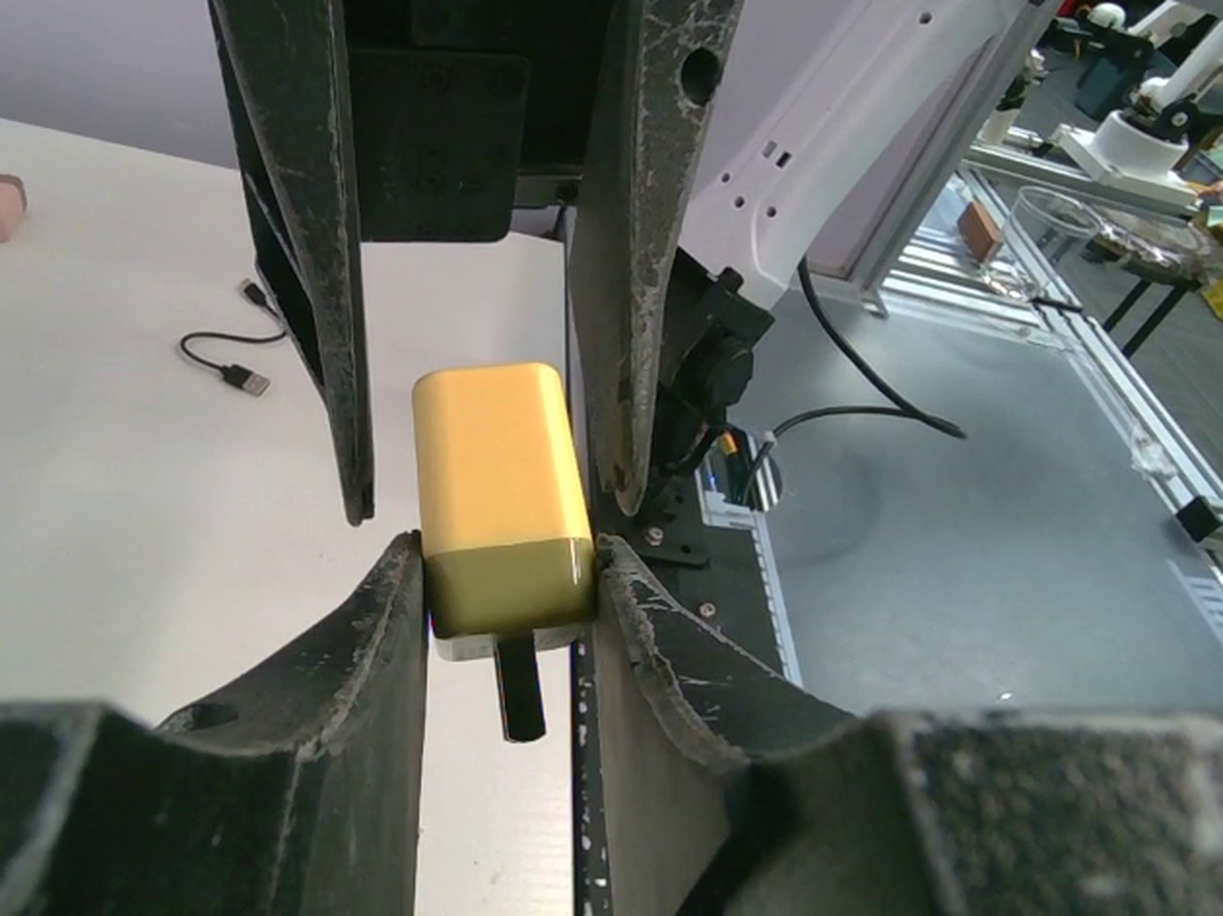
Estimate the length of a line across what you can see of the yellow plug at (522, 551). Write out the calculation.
True size ~ 2.6 cm
Edges: (425, 558), (593, 546)
Apparent size = sqrt((593 - 425)**2 + (558 - 546)**2) = 168 px
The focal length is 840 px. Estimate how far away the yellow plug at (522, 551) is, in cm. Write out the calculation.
Distance from the camera = focal length * true size / apparent size = 840 * 2.6 / 168 = 13.0 cm
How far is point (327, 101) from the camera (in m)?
0.138
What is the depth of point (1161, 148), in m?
1.150
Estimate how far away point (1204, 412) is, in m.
2.173
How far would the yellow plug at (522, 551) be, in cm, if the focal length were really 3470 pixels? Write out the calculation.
Distance from the camera = focal length * true size / apparent size = 3470 * 2.6 / 168 = 53.7 cm
